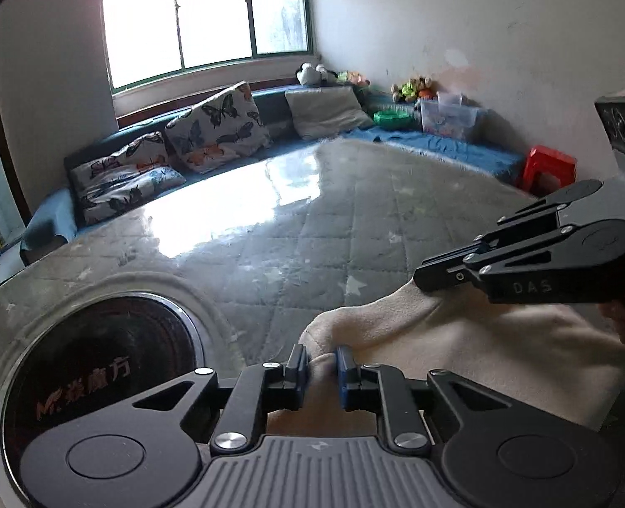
**From the camera's point of view, which is nearer: pixel (293,48) or pixel (180,201)? Answer in a sentence.**
Pixel (180,201) is nearer.

**From the camera's point of view, which is nearer: pixel (305,29) or pixel (569,401)? Answer in a sentence.**
Pixel (569,401) is nearer.

**From the camera's point of view, which is nearer: pixel (158,59) or pixel (165,246)? Answer in a sentence.**
Pixel (165,246) is nearer.

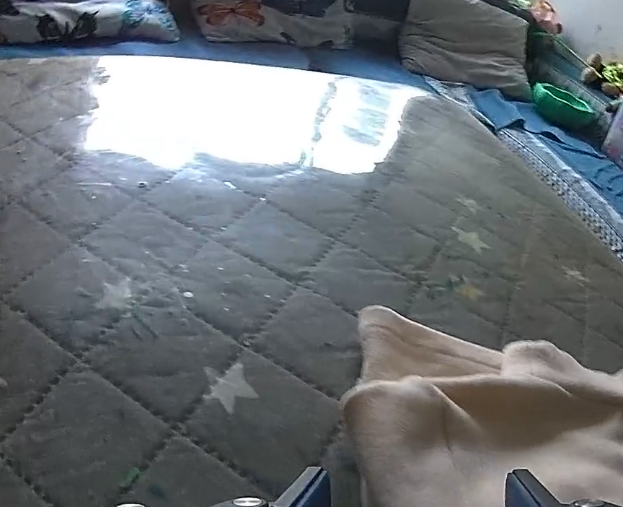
**From the camera's point of view, which is nearer: pixel (264,433) or pixel (24,441)? Answer in a sentence.**
Pixel (24,441) is nearer.

**From the camera's point of view, which is nearer: pixel (11,337) or pixel (408,50)? Answer in a sentence.**
Pixel (11,337) is nearer.

**From the camera's point of view, which is nearer: pixel (368,374) or pixel (297,36)? Answer in a sentence.**
Pixel (368,374) is nearer.

